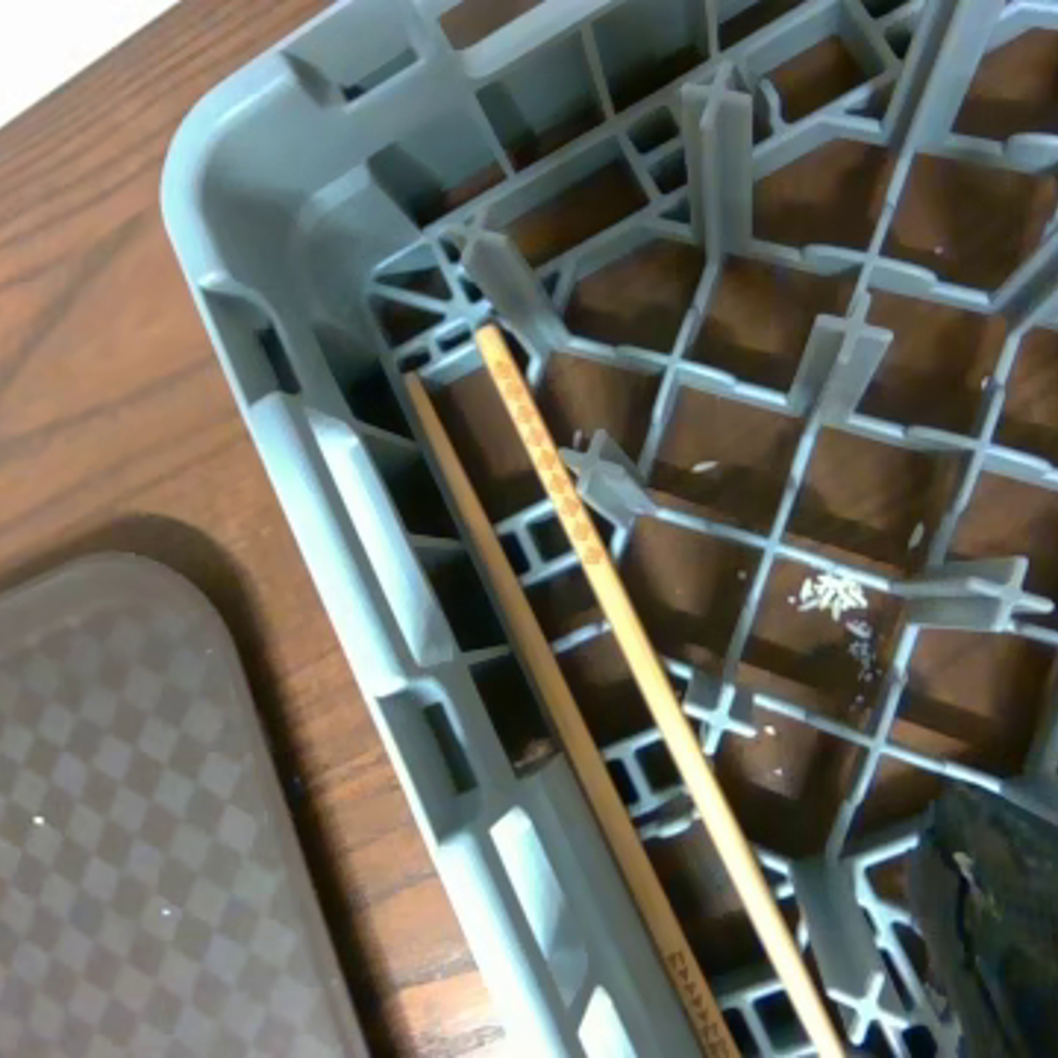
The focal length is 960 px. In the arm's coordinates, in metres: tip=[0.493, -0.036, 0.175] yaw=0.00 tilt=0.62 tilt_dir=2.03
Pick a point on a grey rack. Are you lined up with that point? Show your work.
Grey rack: pixel (365, 166)
Where the gripper would land if lowered vertically: (626, 728)
Error right in the image ~ -0.057 m
Error up in the image ~ 0.142 m
Image right, in the arm's axes = (cos(yaw), sin(yaw)) = (cos(0.00), sin(0.00)) = (1.000, 0.000)
Image up, in the arm's axes = (-sin(yaw), cos(yaw)) = (0.000, 1.000)
Move = error right * image right + error up * image up = -0.057 * (1.000, 0.000) + 0.142 * (0.000, 1.000) = (-0.057, 0.142) m
Goal = tip + move = (0.493, -0.036) + (-0.057, 0.142) = (0.436, 0.106) m
Length of the move = sqrt((-0.057)**2 + 0.142**2) = 0.153 m
Lined up (within 0.02 m)? 0.153 >= 0.02, so no
